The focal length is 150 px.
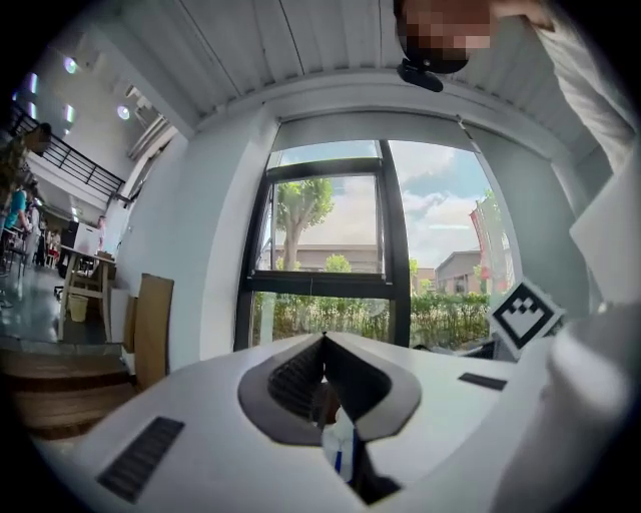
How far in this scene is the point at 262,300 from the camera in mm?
956

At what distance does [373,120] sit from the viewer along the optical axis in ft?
3.036

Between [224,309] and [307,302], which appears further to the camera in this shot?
[307,302]

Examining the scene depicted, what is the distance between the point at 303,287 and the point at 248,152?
0.946 meters

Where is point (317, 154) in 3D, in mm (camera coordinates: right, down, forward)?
(-25, -790, 1025)

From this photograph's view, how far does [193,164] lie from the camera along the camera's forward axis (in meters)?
0.938

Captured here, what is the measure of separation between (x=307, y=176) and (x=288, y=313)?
0.945m

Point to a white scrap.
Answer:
(338,445)

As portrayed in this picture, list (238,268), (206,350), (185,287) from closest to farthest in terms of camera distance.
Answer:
(206,350)
(185,287)
(238,268)

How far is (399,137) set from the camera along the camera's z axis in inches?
33.17

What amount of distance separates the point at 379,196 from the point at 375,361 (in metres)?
0.955

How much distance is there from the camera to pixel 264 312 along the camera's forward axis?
93.8 centimetres

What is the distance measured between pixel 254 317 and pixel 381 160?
4.440 feet

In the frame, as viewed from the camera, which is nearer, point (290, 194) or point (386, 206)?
point (386, 206)

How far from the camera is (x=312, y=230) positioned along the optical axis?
0.942 meters

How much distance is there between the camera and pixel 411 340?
66.1 centimetres

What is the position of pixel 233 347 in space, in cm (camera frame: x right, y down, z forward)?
(-51.6, 52.9, 74.5)

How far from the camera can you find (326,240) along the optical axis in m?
0.908
